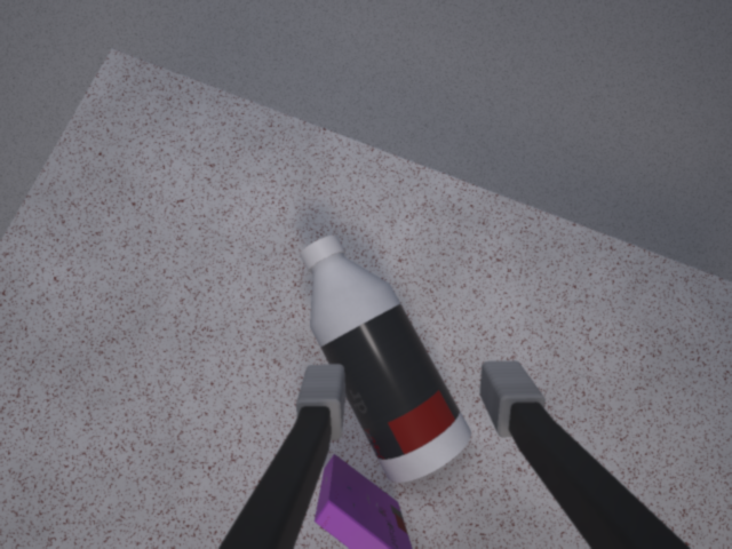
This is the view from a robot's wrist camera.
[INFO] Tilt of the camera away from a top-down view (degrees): 10
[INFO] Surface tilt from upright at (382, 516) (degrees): 0
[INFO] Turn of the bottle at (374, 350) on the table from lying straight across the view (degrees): 62
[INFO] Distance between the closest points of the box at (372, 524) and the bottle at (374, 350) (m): 0.016
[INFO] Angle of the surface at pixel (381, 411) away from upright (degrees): 62
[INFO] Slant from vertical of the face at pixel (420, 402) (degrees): 75
